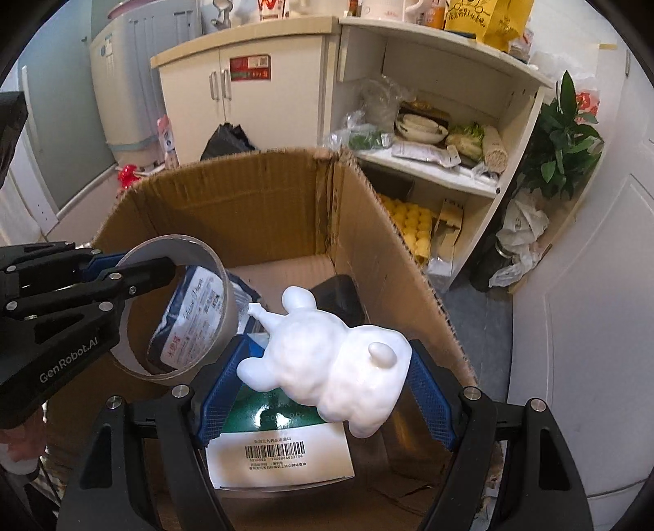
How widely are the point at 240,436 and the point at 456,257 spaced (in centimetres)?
86.3

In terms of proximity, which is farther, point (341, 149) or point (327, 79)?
point (327, 79)

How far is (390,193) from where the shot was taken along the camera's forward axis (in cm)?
94.5

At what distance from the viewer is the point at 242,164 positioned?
0.205 metres

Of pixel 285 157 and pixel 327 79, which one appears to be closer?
pixel 285 157

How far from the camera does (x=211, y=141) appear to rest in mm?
614

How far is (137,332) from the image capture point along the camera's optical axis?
18.1 centimetres

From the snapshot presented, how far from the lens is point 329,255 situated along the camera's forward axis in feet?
1.035

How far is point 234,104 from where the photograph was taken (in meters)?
0.585

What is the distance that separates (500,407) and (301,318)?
0.088 m

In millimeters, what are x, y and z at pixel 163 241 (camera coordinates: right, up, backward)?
(-93, 19, -121)

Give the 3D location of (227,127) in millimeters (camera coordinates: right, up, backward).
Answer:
(-289, 427, -604)

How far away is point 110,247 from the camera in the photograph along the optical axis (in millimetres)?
154

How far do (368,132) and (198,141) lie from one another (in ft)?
2.034

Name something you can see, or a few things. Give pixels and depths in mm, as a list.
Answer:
- open cardboard box (261, 213): 252 mm
- white figurine (327, 360): 94 mm

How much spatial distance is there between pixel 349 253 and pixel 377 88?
574mm

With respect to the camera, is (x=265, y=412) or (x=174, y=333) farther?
(x=174, y=333)

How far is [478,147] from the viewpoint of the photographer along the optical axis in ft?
1.819
